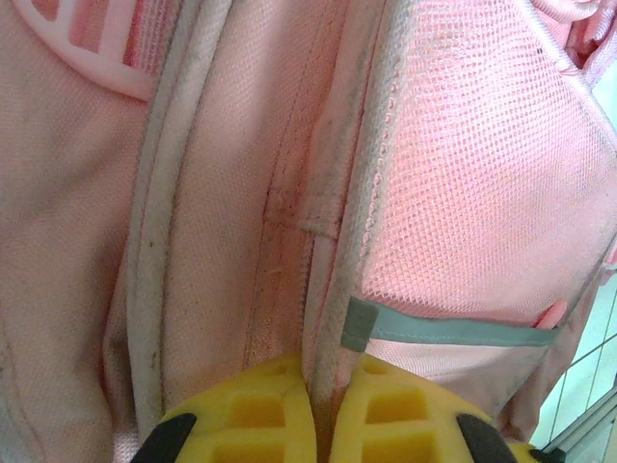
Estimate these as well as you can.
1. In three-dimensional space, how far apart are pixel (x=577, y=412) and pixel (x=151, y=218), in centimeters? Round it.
59
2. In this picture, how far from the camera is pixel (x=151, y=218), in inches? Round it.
3
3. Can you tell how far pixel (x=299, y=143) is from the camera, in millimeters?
90
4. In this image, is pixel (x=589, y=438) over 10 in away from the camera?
Yep
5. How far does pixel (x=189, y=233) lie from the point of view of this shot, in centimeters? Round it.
8
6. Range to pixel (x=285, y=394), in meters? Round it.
0.07
